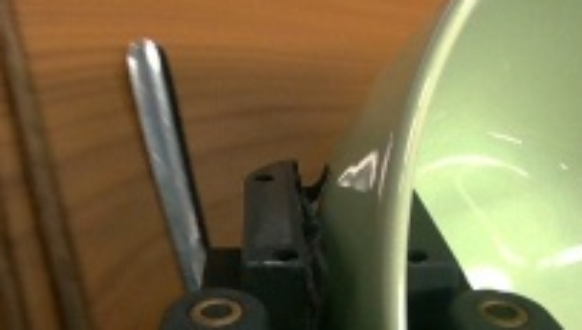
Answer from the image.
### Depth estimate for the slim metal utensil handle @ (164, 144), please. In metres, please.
0.145 metres

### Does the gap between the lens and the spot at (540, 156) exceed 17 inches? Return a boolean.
false

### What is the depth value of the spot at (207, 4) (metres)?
0.170 metres

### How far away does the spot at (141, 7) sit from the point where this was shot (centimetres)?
15.9 centimetres

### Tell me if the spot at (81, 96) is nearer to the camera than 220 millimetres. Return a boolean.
true

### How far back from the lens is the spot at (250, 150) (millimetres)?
157 millimetres

